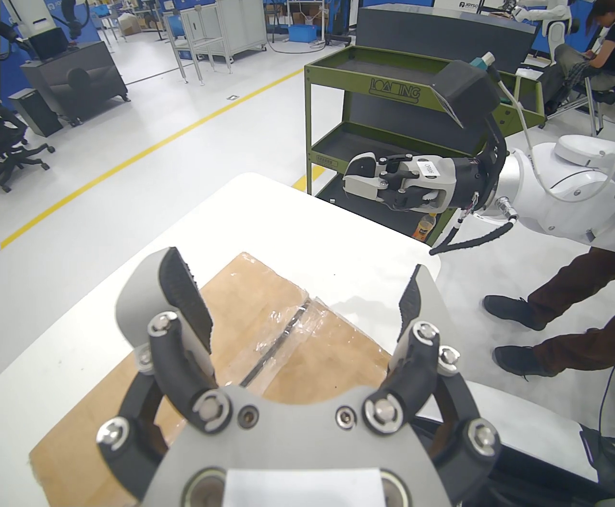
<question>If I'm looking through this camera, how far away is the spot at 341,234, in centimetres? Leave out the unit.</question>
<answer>54.8</answer>
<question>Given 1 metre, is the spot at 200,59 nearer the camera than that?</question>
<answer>no</answer>
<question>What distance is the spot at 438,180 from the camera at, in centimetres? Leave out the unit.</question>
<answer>24.2</answer>
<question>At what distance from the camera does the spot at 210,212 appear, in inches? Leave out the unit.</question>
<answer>23.7</answer>
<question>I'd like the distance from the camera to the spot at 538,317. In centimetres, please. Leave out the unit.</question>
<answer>90.5</answer>
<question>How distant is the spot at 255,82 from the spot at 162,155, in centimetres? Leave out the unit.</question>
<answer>174.0</answer>
